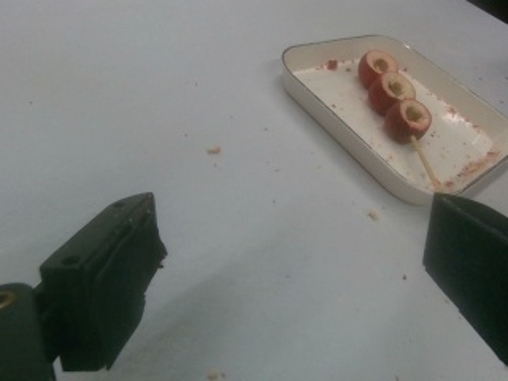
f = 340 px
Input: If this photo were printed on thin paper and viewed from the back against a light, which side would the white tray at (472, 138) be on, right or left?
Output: left
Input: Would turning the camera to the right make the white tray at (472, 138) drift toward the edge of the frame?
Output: no
